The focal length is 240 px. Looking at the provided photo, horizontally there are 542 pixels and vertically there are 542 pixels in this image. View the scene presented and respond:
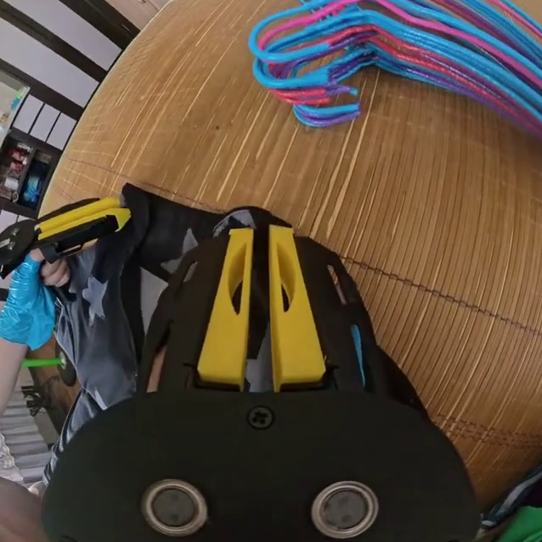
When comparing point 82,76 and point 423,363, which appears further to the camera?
point 82,76

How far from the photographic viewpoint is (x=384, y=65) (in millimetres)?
244

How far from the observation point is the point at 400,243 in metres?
0.242

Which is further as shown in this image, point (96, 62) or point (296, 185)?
point (96, 62)

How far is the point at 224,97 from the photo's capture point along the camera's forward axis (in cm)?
35.9

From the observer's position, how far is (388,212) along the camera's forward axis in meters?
0.248

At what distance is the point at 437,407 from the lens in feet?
0.692

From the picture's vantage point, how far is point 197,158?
1.187 feet

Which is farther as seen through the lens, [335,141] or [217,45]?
[217,45]

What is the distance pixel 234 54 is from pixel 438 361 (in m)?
0.635

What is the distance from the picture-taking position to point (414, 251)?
0.769ft

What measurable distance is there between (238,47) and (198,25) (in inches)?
13.26

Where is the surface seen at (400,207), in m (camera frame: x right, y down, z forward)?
(0.149, -0.068, 0.243)

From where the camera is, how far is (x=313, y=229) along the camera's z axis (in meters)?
0.278

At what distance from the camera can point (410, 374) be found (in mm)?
225

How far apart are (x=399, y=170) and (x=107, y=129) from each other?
80.2 centimetres

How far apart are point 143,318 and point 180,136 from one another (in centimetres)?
33.9

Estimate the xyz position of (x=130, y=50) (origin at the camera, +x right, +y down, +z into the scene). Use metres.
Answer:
(-0.654, -0.990, 0.665)

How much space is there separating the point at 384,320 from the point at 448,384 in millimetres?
112

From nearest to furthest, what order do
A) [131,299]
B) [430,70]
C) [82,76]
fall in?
[430,70] < [131,299] < [82,76]

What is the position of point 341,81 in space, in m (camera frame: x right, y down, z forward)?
(0.111, -0.278, 0.274)

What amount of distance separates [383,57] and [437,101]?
0.101m

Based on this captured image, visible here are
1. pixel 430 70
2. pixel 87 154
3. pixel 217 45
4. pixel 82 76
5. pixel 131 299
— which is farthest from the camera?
pixel 82 76
